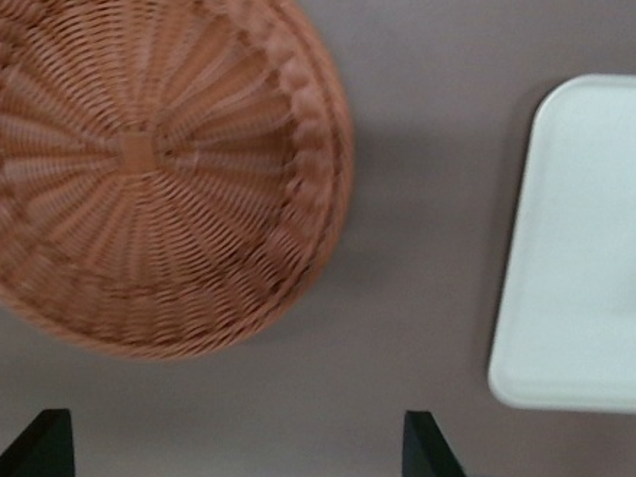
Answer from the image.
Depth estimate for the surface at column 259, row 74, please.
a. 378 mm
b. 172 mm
a. 378 mm
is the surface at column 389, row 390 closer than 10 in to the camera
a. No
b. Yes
a. No
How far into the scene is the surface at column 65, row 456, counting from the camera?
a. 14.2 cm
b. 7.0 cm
a. 14.2 cm
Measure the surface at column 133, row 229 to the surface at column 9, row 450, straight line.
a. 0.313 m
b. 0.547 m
a. 0.313 m
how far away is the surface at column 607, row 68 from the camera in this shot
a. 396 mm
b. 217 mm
a. 396 mm
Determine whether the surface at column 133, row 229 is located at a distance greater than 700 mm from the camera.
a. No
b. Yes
a. No
